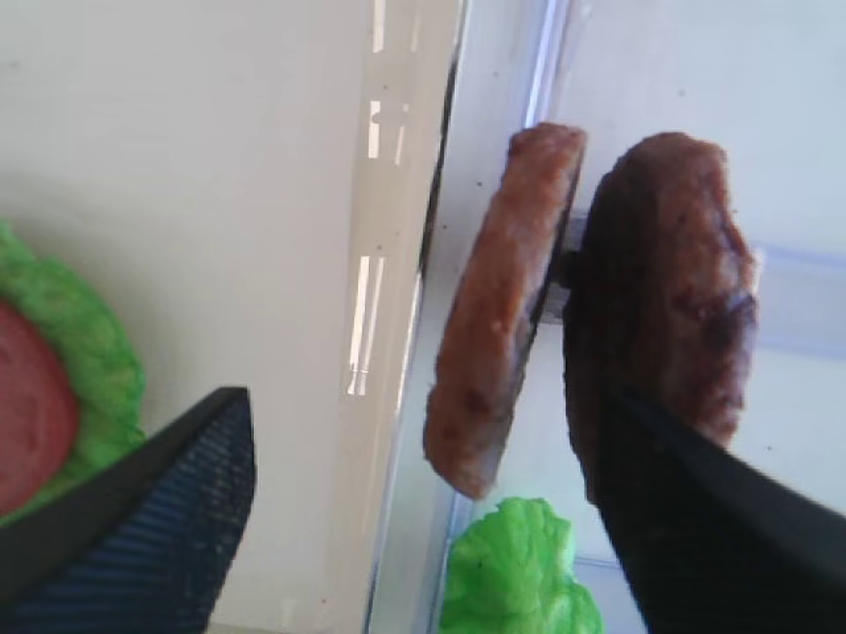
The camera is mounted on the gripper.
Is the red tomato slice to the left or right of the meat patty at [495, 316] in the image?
Left
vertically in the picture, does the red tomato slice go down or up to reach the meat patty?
Up
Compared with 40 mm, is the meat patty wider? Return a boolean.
False
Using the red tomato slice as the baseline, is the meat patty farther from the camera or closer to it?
Closer
